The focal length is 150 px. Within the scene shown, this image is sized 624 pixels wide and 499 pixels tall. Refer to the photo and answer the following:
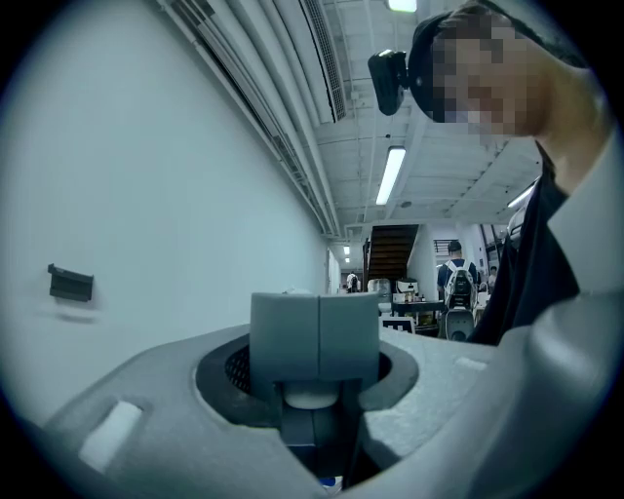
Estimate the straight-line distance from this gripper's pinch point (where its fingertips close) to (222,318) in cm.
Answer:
103.0

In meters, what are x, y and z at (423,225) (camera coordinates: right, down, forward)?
(3.014, -0.550, 3.228)

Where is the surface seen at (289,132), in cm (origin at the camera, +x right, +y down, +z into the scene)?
(-17.3, -107.6, 116.7)

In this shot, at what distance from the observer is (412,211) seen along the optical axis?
2.908 metres

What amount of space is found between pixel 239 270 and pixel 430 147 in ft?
8.518

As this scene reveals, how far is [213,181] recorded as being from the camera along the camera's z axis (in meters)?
0.811

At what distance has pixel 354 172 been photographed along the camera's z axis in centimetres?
211.6

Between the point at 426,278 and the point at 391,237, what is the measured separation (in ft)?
4.661

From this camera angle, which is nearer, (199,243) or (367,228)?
(199,243)

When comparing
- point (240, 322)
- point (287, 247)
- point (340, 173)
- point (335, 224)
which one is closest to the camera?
point (240, 322)

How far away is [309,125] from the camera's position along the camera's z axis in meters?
1.122

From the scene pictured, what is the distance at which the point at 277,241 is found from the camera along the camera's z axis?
1635mm

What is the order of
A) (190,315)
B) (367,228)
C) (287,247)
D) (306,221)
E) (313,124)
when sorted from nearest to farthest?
(190,315)
(313,124)
(287,247)
(306,221)
(367,228)

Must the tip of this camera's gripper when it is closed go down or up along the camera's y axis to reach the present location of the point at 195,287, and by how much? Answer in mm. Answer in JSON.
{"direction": "down", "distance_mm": 173}

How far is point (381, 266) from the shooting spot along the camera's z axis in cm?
432.7

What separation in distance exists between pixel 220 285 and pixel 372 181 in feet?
8.306

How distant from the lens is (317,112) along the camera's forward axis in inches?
42.40

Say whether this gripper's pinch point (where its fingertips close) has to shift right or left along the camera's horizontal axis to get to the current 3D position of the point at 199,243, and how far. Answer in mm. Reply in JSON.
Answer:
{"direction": "left", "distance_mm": 631}

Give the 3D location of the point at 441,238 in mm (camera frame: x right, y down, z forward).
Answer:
(3370, -213, 2962)

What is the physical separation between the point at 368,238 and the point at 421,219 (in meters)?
1.581

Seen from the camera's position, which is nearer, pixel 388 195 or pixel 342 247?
pixel 388 195

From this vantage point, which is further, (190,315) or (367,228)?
(367,228)

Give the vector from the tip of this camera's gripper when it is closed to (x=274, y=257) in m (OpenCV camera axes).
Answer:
(-0.369, 0.067, 1.462)

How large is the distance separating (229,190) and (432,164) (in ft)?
8.527

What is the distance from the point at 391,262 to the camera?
4.162m

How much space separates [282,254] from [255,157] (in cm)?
109.4

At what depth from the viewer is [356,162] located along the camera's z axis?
6.241ft
